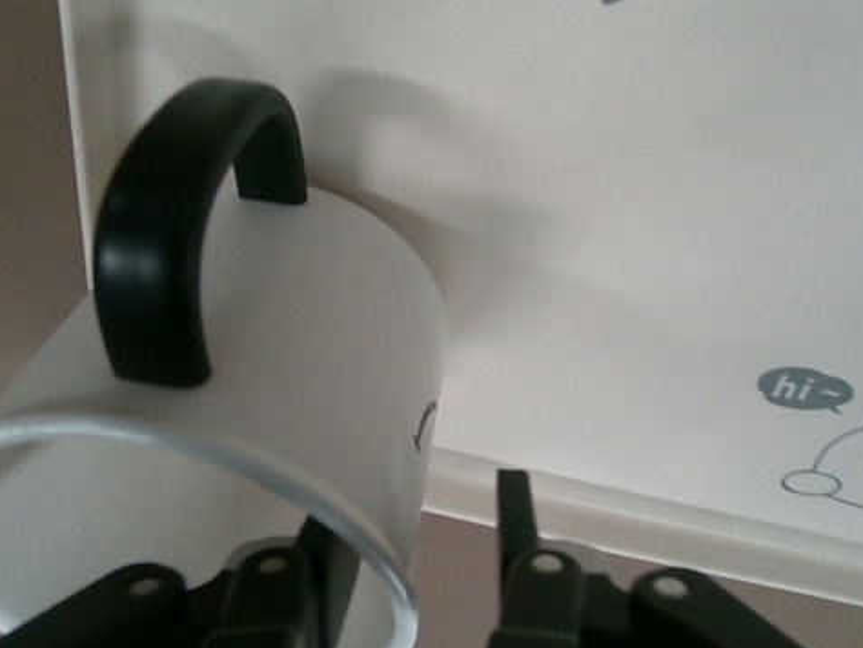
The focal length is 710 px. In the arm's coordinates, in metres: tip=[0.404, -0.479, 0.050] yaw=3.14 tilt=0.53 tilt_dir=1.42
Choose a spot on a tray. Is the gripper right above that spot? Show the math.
Tray: pixel (689, 91)
Going straight down, the gripper lands at: (425, 534)
Error right in the image ≈ 0.056 m
Error up in the image ≈ 0.087 m
Image right, in the arm's axes = (cos(yaw), sin(yaw)) = (cos(3.14), sin(3.14)) = (-1.000, 0.002)
Image up, in the arm's axes = (-sin(yaw), cos(yaw)) = (-0.002, -1.000)
Move = error right × image right + error up × image up = 0.056 × (-1.000, 0.002) + 0.087 × (-0.002, -1.000) = (-0.056, -0.087) m
Target = tip + move = (0.404, -0.479) + (-0.056, -0.087) = (0.348, -0.566) m
Length of the move = √((-0.056)² + (-0.087)²) = 0.103 m
Lined up (within 0.02 m)? 0.103 ≥ 0.02, so no
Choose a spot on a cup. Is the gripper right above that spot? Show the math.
Cup: pixel (142, 443)
Going straight down, the gripper lands at: (425, 534)
Error right in the image ≈ -0.035 m
Error up in the image ≈ 0.063 m
Image right, in the arm's axes = (cos(yaw), sin(yaw)) = (cos(3.14), sin(3.14)) = (-1.000, 0.002)
Image up, in the arm's axes = (-sin(yaw), cos(yaw)) = (-0.002, -1.000)
Move = error right × image right + error up × image up = -0.035 × (-1.000, 0.002) + 0.063 × (-0.002, -1.000) = (0.035, -0.063) m
Target = tip + move = (0.404, -0.479) + (0.035, -0.063) = (0.439, -0.542) m
Length of the move = √(0.035² + (-0.063)²) = 0.072 m
Lined up (within 0.02 m)? 0.072 ≥ 0.02, so no
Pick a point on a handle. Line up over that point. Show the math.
Handle: pixel (219, 122)
Going straight down, the gripper lands at: (425, 534)
Error right in the image ≈ -0.029 m
Error up in the image ≈ 0.099 m
Image right, in the arm's axes = (cos(yaw), sin(yaw)) = (cos(3.14), sin(3.14)) = (-1.000, 0.002)
Image up, in the arm's axes = (-sin(yaw), cos(yaw)) = (-0.002, -1.000)
Move = error right × image right + error up × image up = -0.029 × (-1.000, 0.002) + 0.099 × (-0.002, -1.000) = (0.029, -0.099) m
Target = tip + move = (0.404, -0.479) + (0.029, -0.099) = (0.433, -0.578) m
Length of the move = √(0.029² + (-0.099)²) = 0.103 m
Lined up before moving (within 0.02 m)? 0.103 ≥ 0.02, so no
